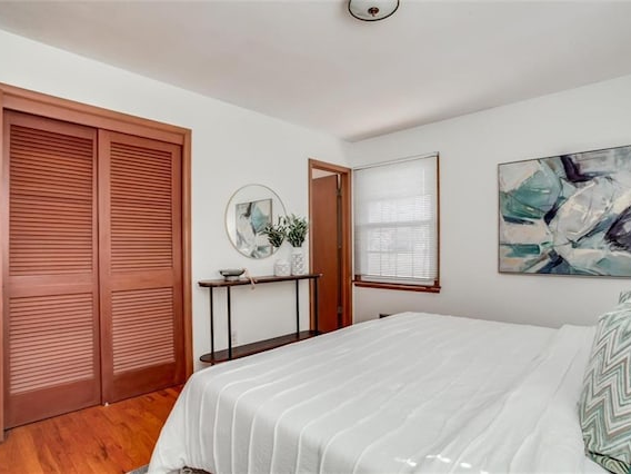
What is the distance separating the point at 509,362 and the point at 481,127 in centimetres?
252

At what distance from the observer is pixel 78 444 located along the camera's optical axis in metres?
2.09

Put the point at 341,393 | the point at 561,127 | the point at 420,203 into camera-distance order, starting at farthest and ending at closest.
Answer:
the point at 420,203 → the point at 561,127 → the point at 341,393

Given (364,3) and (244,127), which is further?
(244,127)

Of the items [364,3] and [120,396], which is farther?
[120,396]

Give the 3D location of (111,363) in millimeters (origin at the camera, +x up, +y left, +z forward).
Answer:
(-927, 1495, 2652)

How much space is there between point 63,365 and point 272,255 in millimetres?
1856

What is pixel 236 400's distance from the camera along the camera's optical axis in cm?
128

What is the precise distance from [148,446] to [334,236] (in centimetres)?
305

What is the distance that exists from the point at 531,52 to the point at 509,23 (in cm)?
44

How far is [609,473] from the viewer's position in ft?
2.64

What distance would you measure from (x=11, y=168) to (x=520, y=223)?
385 cm

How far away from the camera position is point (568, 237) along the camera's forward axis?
284cm

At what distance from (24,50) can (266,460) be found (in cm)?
274

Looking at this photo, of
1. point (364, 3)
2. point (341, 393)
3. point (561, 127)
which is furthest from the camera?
point (561, 127)

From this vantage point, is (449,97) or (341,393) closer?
(341,393)

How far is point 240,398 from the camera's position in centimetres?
127

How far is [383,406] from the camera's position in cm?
116

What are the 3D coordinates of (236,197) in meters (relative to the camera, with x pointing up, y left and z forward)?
(0.37, 0.73, 3.32)

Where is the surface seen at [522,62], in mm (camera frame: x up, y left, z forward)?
(1224, -1461, 2446)

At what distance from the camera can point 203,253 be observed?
10.2ft

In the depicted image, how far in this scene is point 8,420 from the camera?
227cm

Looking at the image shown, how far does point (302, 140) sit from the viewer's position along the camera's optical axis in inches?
155
